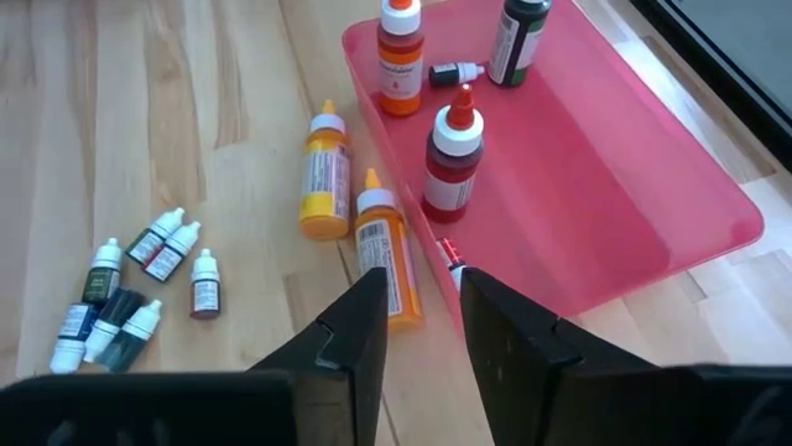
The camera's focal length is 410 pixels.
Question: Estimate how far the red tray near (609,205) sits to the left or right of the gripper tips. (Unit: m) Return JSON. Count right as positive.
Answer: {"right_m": 0.154}

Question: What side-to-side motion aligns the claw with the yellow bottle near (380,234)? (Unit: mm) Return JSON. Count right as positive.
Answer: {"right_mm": -20}

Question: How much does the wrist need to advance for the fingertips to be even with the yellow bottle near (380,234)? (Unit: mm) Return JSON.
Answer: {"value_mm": 147}

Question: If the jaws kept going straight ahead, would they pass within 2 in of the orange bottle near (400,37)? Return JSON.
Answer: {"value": false}

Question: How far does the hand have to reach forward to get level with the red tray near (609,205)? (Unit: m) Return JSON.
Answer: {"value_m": 0.197}

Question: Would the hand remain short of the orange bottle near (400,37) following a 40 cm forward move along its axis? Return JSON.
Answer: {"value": false}

